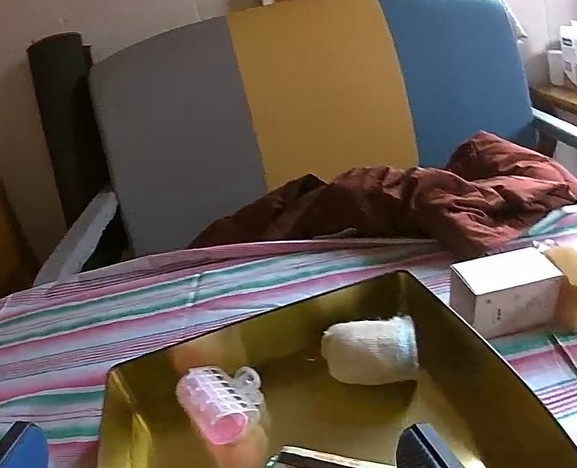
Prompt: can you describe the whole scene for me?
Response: a gold-coloured open box holding a pink cylinder and a cream-coloured roll is on a surface covered with a striped cloth. a small white box sits to its right and a crumpled reddish-brown cloth lies behind it. further back there's a big panel in grey, yellow and blue that looks like the back of a chair.

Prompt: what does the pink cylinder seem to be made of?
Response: plastic, by the look of it

Prompt: how far away is pixel (433, 414) from the camera in this shot
In centimetres, please.
Response: Pixel (433, 414) sits about 29.8 centimeters away.

Prompt: Is the dark red cloth @ (423, 202) more in the foreground than the gold tray @ (536, 406)? Answer yes or no.
Response: No

Prompt: What's the z-distance of the bandage roll @ (369, 349) from the camera in centimetres?
Response: Approximately 31.7 centimeters.

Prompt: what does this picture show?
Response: an open gold-coloured box with a few small items in it sits on a striped cloth, with a dark reddish-brown cloth and a chair back behind it.

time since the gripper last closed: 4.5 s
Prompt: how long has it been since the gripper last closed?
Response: 4.5 s

